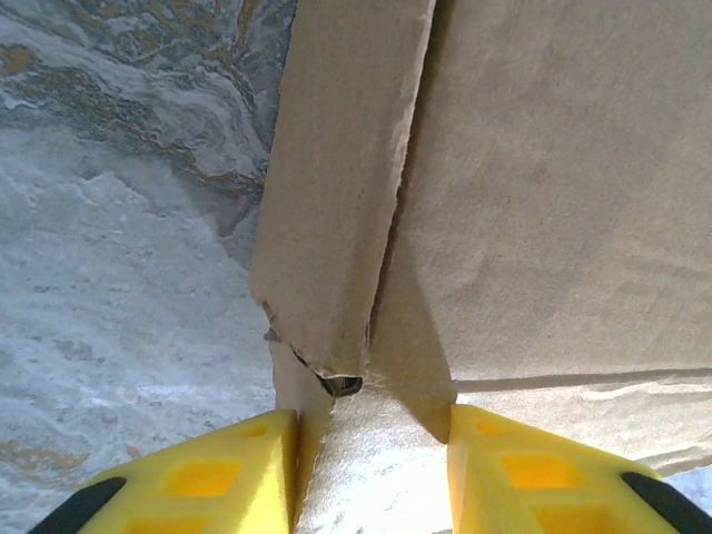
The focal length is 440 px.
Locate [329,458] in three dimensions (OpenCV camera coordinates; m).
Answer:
(-0.006, 0.036, 0.082)

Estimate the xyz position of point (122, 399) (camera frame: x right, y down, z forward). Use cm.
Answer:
(-6.0, 3.3, 10.8)

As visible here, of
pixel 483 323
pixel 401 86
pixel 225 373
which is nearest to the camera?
pixel 401 86

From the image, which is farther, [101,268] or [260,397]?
[260,397]

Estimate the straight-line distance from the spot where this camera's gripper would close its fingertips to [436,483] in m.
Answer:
0.03

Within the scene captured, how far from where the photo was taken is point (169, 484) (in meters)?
0.07

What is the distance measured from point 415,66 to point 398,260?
0.103ft

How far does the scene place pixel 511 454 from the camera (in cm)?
6.9

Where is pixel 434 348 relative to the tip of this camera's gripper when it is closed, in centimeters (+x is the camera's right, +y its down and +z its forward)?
(1.3, -1.9, -0.5)

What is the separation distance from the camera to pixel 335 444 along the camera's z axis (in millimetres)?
81

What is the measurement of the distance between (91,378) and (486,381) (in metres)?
0.09

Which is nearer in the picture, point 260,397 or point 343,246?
point 343,246

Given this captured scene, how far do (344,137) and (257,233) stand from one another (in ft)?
0.14

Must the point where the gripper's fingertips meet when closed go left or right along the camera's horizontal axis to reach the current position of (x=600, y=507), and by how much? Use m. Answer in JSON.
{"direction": "right", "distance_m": 0.030}

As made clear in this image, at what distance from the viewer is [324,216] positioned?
0.08 m

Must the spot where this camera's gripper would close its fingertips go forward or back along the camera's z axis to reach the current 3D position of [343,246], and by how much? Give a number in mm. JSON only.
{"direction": "back", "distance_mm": 18}

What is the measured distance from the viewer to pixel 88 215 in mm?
94

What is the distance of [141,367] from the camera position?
4.27 inches

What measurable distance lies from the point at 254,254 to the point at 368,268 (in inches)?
1.92

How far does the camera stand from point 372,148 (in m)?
0.07

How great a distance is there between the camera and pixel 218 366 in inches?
4.66

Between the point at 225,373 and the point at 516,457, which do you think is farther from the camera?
the point at 225,373

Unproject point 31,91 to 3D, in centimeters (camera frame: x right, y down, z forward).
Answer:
(-6.4, -3.4, 8.4)

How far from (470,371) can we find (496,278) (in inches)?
0.86

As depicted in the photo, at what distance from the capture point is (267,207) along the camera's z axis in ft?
0.35

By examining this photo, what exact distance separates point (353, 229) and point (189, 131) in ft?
0.17

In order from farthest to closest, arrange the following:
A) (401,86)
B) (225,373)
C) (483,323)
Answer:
(225,373) > (483,323) > (401,86)
